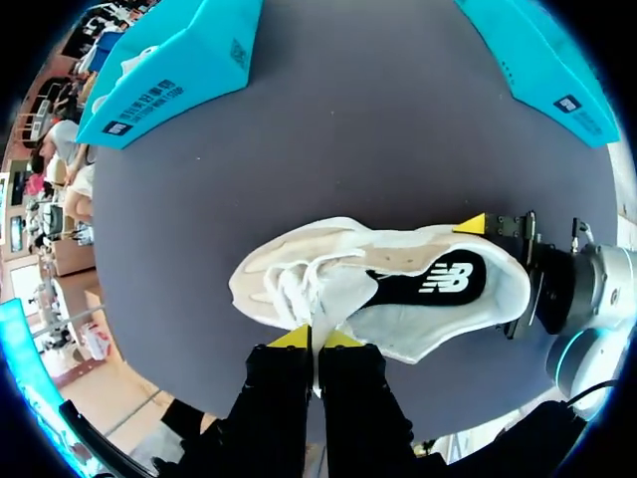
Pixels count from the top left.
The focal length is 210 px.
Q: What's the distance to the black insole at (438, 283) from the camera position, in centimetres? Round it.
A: 18
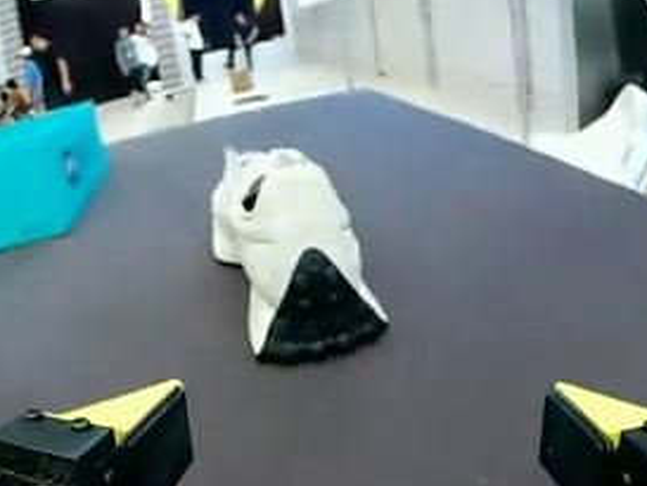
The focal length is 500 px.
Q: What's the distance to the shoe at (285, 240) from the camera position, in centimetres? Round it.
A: 29
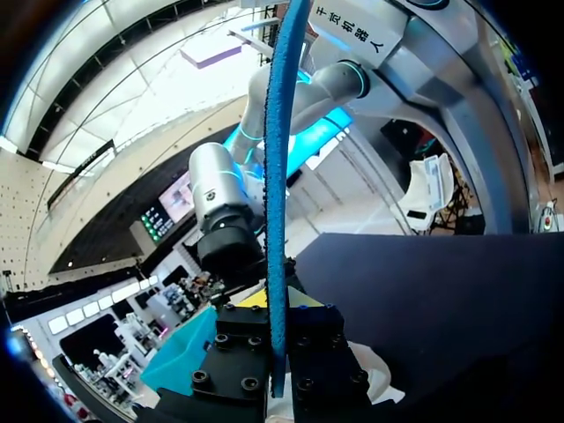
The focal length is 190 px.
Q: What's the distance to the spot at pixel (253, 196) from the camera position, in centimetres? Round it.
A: 39
